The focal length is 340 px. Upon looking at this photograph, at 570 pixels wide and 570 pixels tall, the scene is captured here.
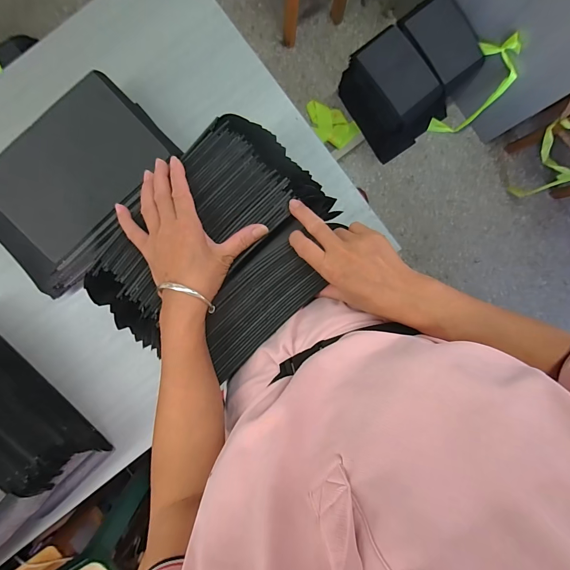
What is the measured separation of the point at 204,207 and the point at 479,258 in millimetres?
1219

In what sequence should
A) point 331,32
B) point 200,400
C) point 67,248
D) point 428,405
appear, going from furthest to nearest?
point 331,32 > point 67,248 > point 200,400 > point 428,405

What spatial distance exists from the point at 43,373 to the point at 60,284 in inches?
6.36

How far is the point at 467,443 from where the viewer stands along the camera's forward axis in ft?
0.604

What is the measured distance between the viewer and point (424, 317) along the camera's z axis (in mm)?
330

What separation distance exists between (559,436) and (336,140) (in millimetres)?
1246

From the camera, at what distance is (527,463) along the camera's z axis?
0.544 feet

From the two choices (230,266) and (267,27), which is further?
(267,27)

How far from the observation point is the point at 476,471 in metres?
0.172

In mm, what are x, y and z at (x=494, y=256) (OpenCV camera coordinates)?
(799, -109, 1274)

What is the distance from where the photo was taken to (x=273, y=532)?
20.0cm

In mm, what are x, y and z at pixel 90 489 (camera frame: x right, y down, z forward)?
(-319, 335, 563)

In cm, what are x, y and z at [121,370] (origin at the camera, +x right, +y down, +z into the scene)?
(-26.8, 13.9, 56.0)

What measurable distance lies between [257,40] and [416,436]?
143.3cm

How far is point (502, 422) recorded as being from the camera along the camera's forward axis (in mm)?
186

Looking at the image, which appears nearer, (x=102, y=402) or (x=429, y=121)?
(x=102, y=402)

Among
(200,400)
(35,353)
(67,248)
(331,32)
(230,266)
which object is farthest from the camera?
(331,32)

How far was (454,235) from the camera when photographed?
4.205 feet

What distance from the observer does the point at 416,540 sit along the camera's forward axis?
16.0 cm

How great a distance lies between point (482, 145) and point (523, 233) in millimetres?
365

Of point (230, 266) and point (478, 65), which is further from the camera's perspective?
point (478, 65)

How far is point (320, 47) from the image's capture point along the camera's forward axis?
122.9 centimetres

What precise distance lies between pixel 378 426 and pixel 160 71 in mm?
597
